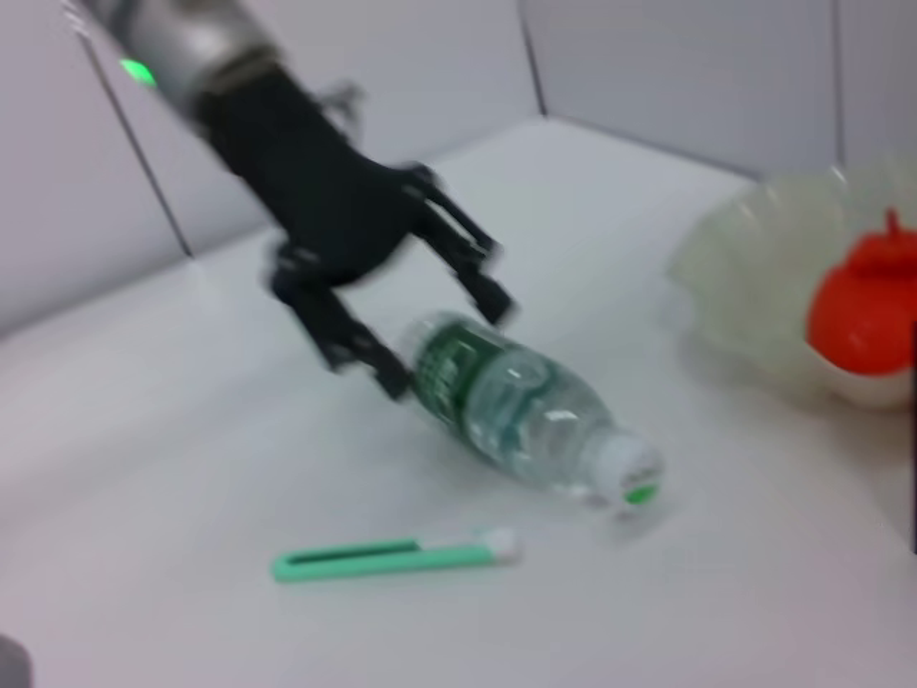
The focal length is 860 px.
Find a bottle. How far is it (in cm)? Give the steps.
Position in the image: (533, 409)
Edge pixels: (494, 466), (561, 366)
Span in the image = √((561 - 494)² + (466 - 366)²) = 120 px
Physical span ≈ 6.4 cm
Depth = focal length · physical span / span in the image = 860 · 6.4 / 120 = 45.9 cm
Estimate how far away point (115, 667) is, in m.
0.419
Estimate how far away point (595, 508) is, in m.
0.428
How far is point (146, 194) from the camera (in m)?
0.833
